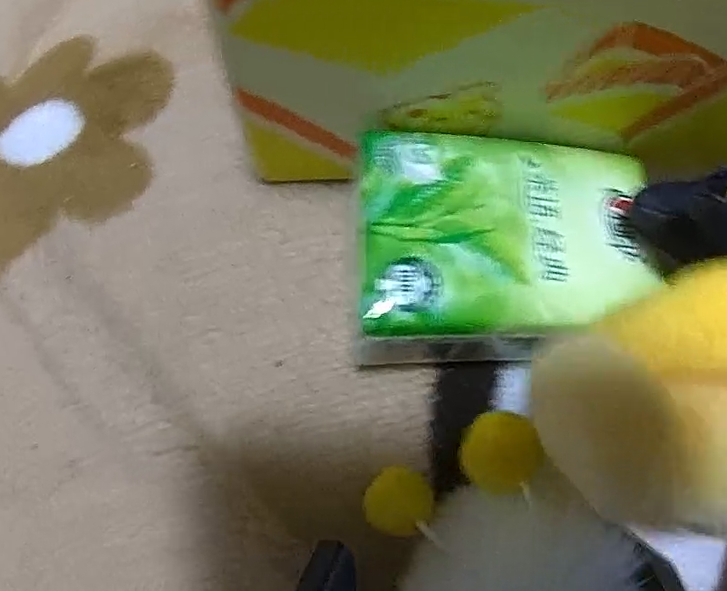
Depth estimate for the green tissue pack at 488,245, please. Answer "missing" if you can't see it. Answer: Roughly 0.118 m.
